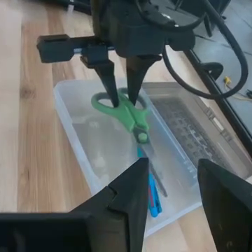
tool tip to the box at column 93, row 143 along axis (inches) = 6.9
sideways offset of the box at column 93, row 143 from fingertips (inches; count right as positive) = -3.5
